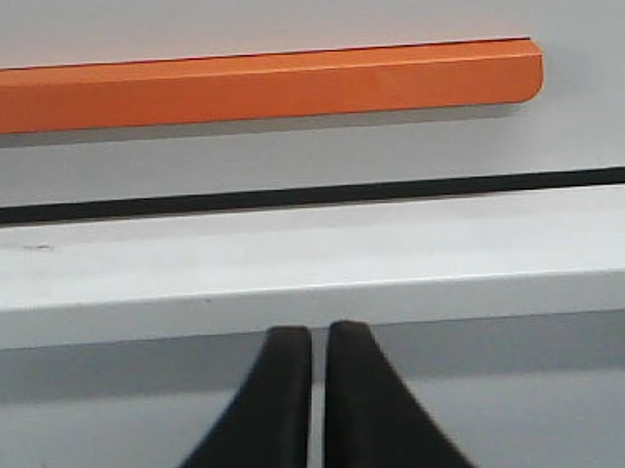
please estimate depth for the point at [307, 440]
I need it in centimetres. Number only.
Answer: 11.1
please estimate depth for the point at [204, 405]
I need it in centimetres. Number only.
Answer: 37.1
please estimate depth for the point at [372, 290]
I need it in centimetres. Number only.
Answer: 33.8
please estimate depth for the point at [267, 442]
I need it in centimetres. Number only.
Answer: 8.6
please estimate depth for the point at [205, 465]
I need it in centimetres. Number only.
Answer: 8.1
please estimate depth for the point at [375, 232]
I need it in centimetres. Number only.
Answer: 36.2
